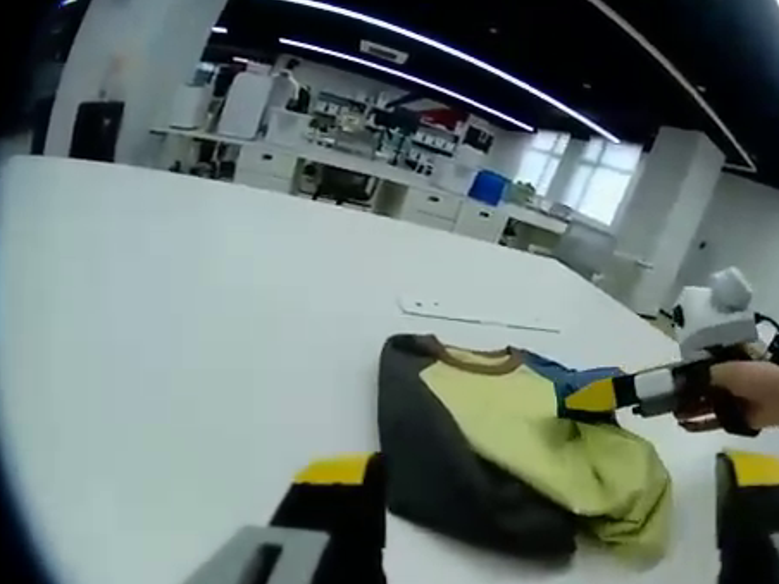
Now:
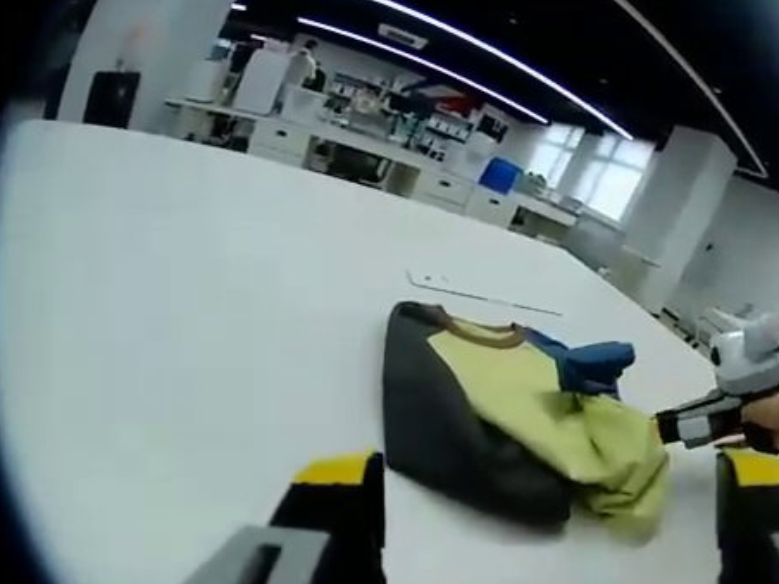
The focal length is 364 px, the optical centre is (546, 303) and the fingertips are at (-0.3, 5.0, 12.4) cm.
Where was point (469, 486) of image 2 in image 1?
[469, 524]
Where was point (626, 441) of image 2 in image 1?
[628, 469]
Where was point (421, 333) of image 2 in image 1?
[413, 366]
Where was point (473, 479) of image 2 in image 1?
[472, 518]
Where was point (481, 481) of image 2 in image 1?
[482, 519]
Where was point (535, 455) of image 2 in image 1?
[536, 490]
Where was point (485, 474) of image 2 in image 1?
[487, 515]
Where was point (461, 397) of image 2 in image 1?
[457, 436]
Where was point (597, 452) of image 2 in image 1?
[599, 482]
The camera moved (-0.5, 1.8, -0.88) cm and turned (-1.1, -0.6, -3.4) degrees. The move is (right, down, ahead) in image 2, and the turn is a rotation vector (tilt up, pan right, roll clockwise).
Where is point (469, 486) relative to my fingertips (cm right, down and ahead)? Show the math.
Match in image 1: (469, 524)
Lens distortion: too large to triangulate
Estimated depth ≈ 21.4 cm
Right of the camera ≈ -5.0 cm
Down from the camera ≈ 12.1 cm
Offset = (right, down, depth) - fingertips = (-5.0, 12.1, 21.4) - (-0.3, 5.0, 12.4) = (-4.7, 7.1, 9.0) cm
Between the fingers? no
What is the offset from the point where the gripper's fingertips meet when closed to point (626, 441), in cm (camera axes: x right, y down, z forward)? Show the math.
Match in image 1: (628, 469)
Lens distortion: too large to triangulate
Estimated depth ≈ 27.6 cm
Right of the camera ≈ 6.5 cm
Down from the camera ≈ 11.3 cm
Offset = (right, down, depth) - fingertips = (6.5, 11.3, 27.6) - (-0.3, 5.0, 12.4) = (6.8, 6.3, 15.2) cm
Between the fingers? no
